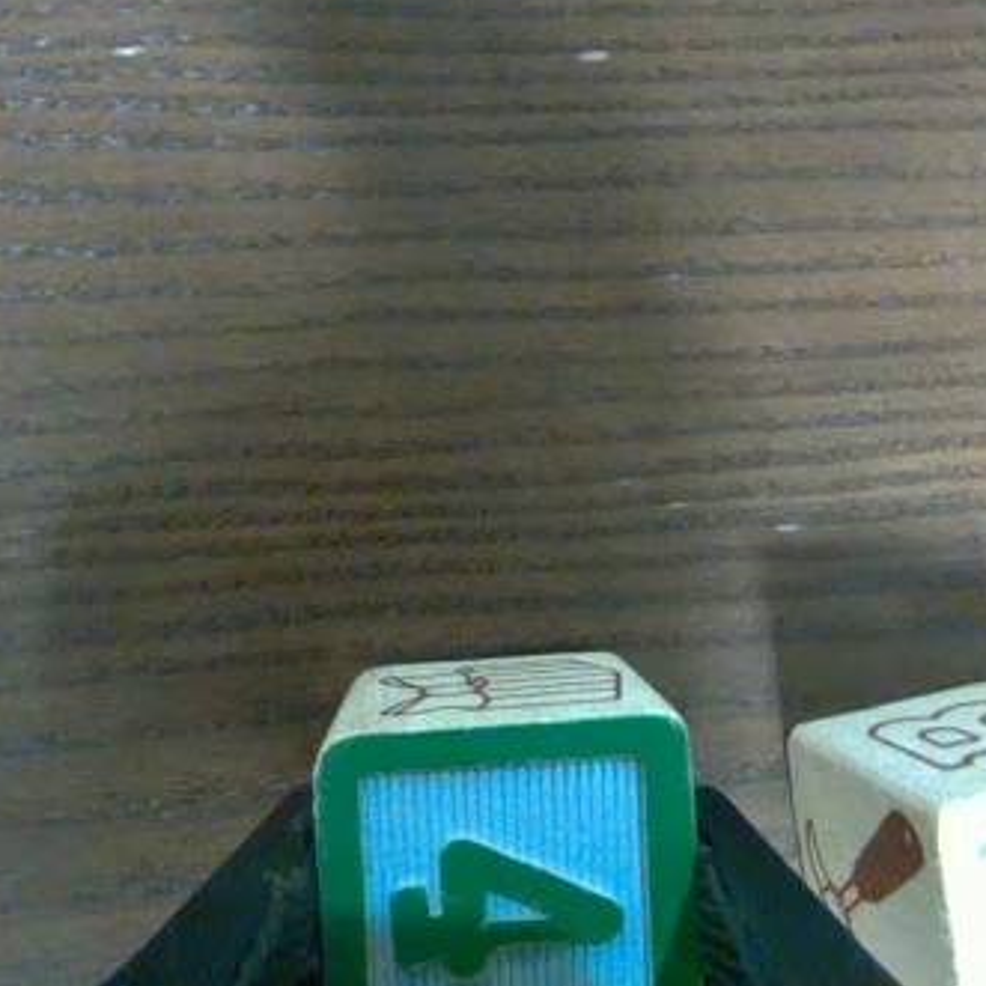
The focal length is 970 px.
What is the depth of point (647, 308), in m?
0.110
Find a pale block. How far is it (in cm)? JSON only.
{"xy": [501, 784], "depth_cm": 7.3}
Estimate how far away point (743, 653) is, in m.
0.112
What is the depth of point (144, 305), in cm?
10.1
